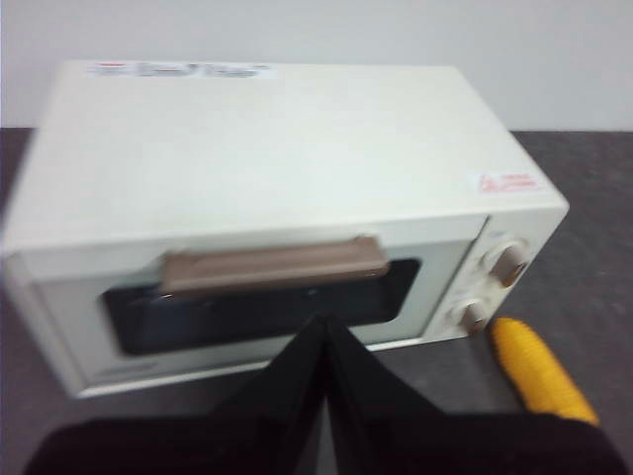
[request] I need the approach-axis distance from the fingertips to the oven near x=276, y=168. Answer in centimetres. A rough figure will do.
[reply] 20
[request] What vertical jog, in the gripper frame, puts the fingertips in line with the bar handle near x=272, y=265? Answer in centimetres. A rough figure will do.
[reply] down by 4
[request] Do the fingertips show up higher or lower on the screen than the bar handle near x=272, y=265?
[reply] lower
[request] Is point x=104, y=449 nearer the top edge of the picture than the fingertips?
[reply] no
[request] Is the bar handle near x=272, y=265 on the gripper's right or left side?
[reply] left
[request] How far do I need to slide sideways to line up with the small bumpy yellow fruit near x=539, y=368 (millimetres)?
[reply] right by 203
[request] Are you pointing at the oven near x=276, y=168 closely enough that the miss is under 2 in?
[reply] yes
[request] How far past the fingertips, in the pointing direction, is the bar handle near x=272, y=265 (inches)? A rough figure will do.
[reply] 5
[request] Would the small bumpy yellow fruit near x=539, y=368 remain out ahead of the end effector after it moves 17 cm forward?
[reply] yes
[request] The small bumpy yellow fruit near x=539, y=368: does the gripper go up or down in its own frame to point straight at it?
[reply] down
